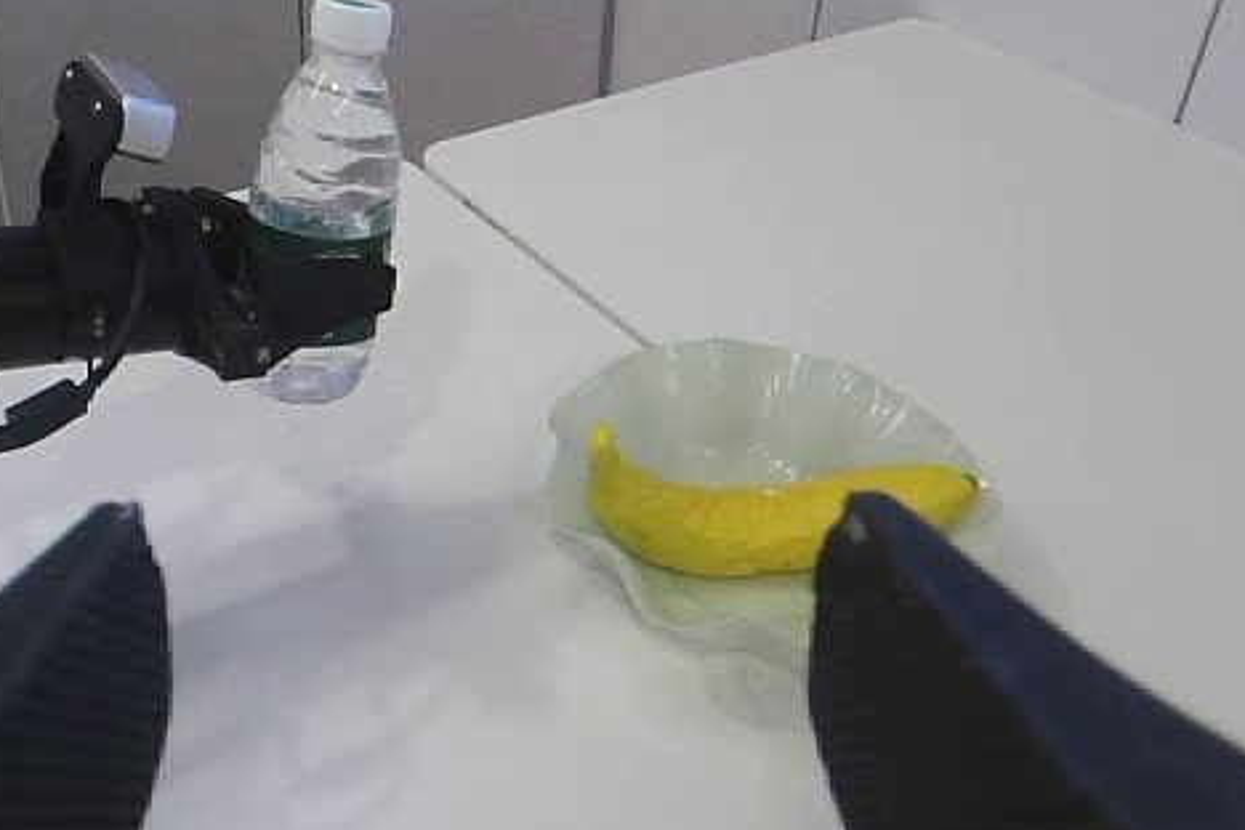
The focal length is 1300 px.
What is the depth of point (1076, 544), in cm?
68.5
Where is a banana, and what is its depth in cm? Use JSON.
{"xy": [743, 530], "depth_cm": 63.5}
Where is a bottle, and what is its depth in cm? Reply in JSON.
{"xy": [328, 150], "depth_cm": 52.5}
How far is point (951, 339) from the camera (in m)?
0.839
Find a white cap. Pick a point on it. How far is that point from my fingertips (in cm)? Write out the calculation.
Where the fingertips would meet: pixel (485, 534), depth ~ 12.1 cm
White cap: pixel (347, 19), depth ~ 52.2 cm
Forward = object depth - fingertip depth = 52.2 - 12.1 = 40.1 cm
Right of the fingertips ~ -5.9 cm
Down from the fingertips ~ -12.2 cm
Distance = sqrt(forward**2 + right**2 + down**2) = sqrt(40.1**2 + (-5.9)**2 + (-12.2)**2) = 42.3 cm
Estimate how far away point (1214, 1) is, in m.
1.086
